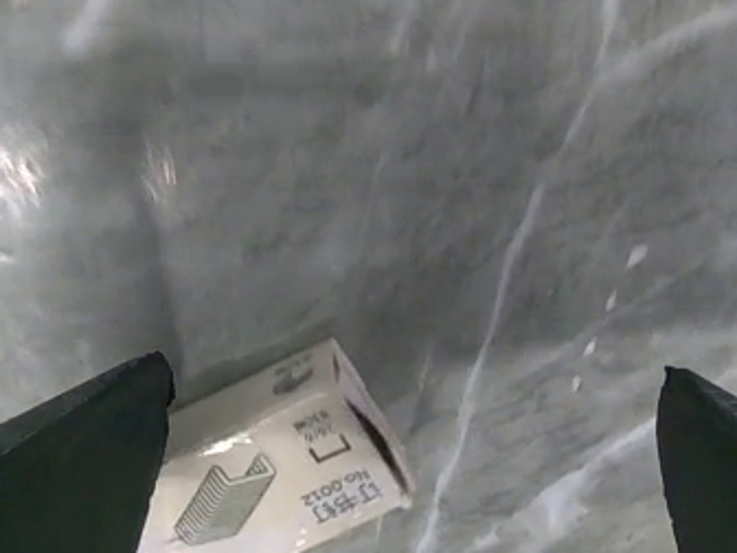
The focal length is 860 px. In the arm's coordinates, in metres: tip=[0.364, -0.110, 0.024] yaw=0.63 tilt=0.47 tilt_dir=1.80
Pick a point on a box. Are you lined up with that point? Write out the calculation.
Box: pixel (284, 459)
Where the gripper would land: (399, 340)
Offset right in the image ≈ -0.023 m
Offset up in the image ≈ -0.013 m
Image right, in the arm's axes = (cos(yaw), sin(yaw)) = (cos(0.63), sin(0.63)) = (0.808, 0.589)
Image up, in the arm's axes = (-sin(yaw), cos(yaw)) = (-0.589, 0.808)
Move = offset right × image right + offset up × image up = -0.023 × (0.808, 0.589) + (-0.013) × (-0.589, 0.808) = (-0.011, -0.024) m
Target = tip + move = (0.364, -0.110) + (-0.011, -0.024) = (0.353, -0.134) m
Length of the move = √((-0.011)² + (-0.024)²) = 0.026 m
Lined up (within 0.02 m)? 0.026 ≥ 0.02, so no
